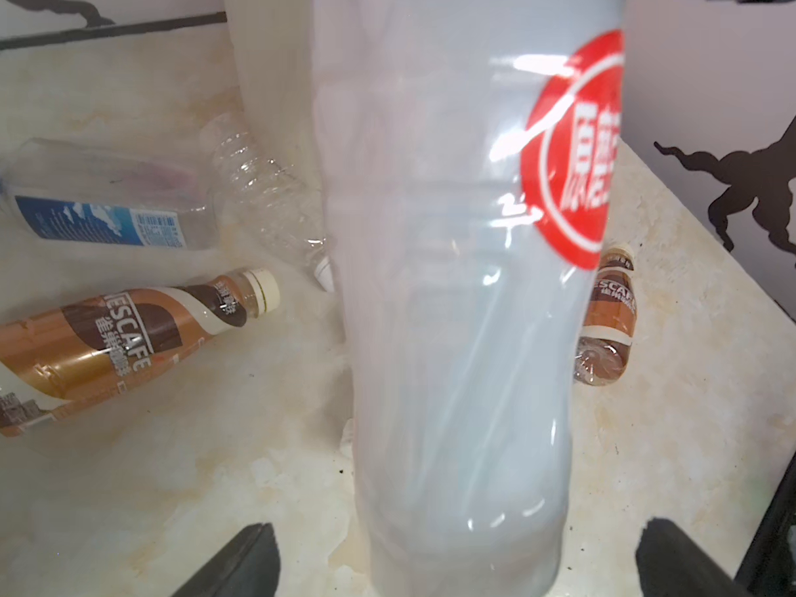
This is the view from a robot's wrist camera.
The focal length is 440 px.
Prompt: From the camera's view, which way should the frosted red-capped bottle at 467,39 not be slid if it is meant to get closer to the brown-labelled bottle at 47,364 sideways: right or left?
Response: right

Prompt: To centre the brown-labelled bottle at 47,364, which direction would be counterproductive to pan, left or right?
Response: right

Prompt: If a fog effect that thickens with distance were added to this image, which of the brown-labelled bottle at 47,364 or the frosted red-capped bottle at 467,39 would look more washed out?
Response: the brown-labelled bottle

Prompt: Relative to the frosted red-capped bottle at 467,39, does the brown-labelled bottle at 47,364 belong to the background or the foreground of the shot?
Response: the background

